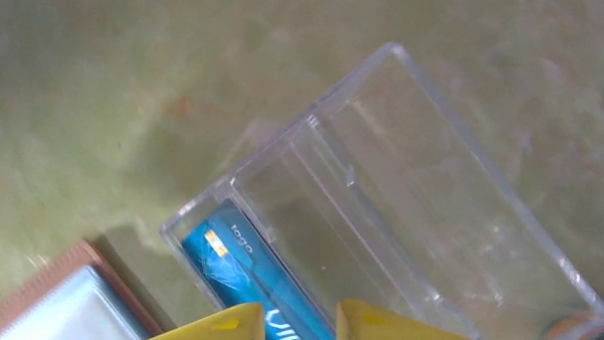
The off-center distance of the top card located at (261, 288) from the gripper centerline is 13 mm left.
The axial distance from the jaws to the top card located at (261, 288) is 44 mm.
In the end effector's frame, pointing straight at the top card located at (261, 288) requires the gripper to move down.
